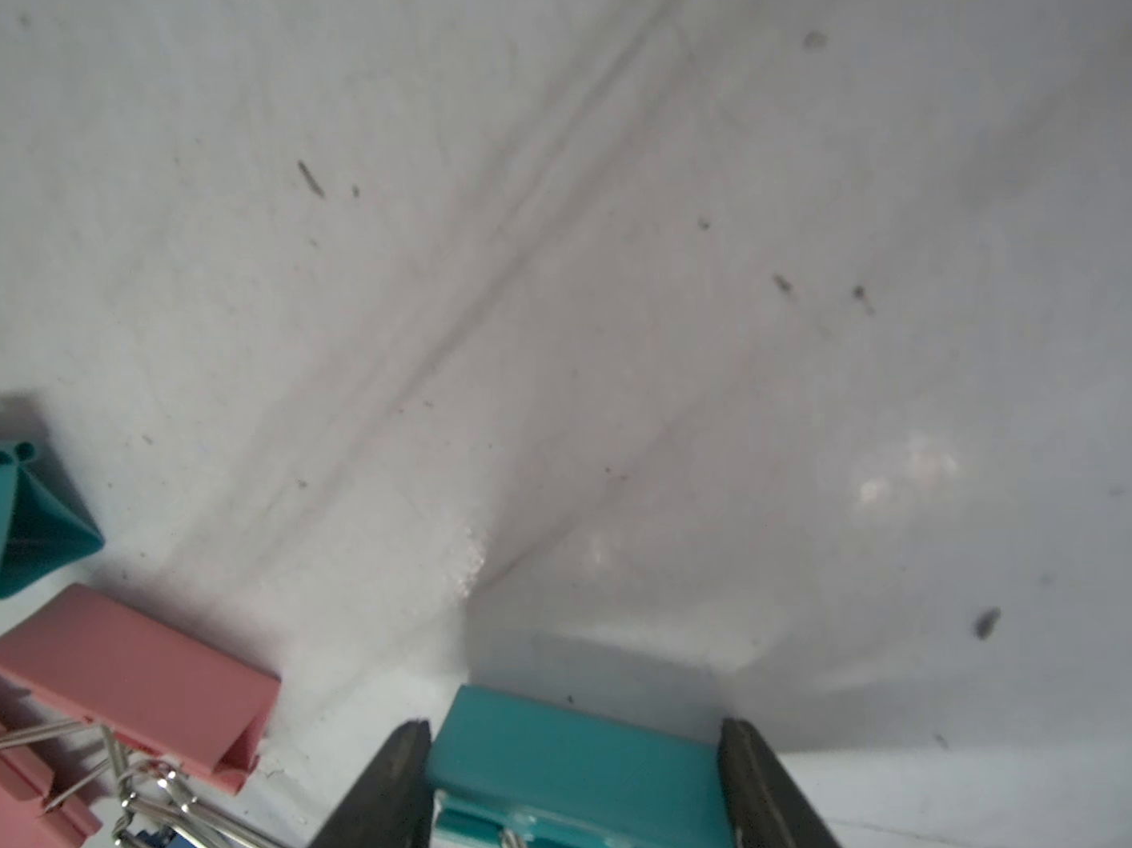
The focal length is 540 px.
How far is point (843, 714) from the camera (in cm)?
8.4
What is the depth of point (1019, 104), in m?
0.053
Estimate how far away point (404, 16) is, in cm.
6.1
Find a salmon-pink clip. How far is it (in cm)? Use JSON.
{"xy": [101, 660], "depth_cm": 10.5}
